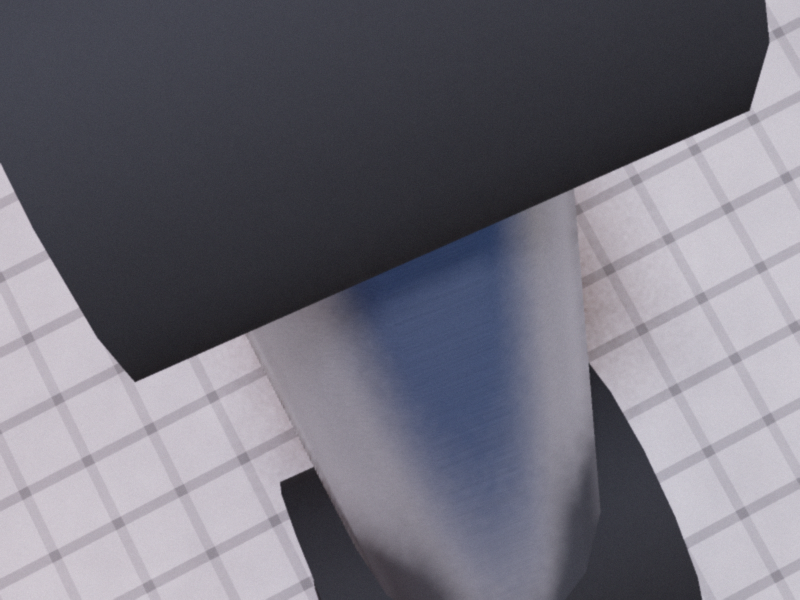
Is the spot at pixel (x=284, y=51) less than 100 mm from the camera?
nope
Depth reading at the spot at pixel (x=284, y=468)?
582 mm
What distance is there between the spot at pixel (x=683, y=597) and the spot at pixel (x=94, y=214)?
277 mm
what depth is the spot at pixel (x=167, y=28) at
175 mm
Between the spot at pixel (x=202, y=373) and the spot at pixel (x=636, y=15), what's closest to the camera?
the spot at pixel (x=636, y=15)
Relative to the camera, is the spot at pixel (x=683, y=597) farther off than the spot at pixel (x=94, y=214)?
yep
